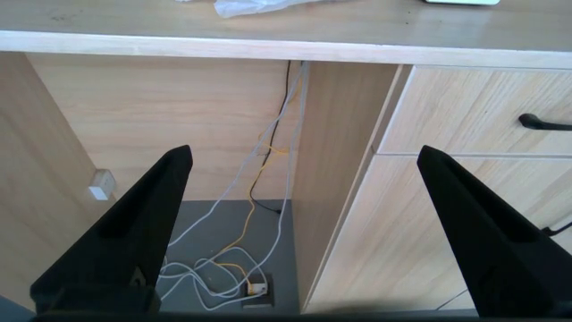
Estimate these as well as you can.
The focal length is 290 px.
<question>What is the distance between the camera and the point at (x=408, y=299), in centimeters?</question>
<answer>84.6 centimeters</answer>
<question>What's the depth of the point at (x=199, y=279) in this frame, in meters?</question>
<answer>1.047 meters</answer>
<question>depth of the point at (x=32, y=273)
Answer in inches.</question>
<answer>31.8 inches</answer>
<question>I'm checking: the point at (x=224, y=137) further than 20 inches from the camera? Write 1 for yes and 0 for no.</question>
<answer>1</answer>
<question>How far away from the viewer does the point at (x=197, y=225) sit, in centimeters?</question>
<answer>116.4 centimeters</answer>
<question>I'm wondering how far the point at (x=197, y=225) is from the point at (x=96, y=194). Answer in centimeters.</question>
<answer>37.3 centimeters</answer>
